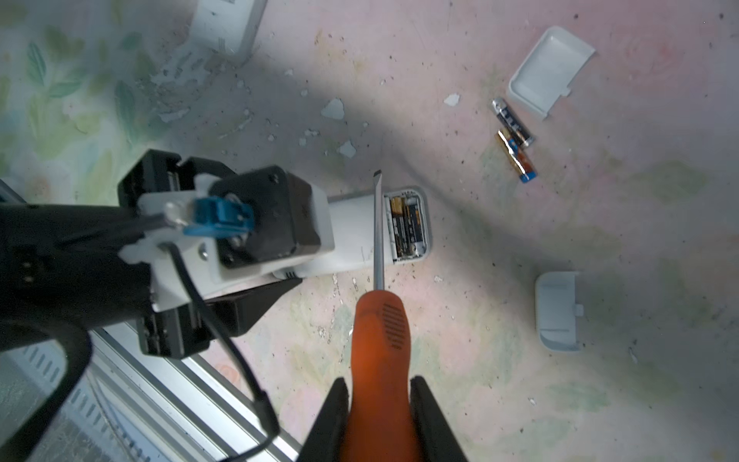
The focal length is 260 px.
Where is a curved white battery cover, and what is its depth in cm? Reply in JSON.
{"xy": [558, 310], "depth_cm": 20.0}
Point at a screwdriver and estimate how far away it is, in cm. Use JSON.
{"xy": [381, 437], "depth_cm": 6.6}
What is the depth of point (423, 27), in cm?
21.8
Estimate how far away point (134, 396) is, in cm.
25.6
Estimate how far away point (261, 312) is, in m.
0.17
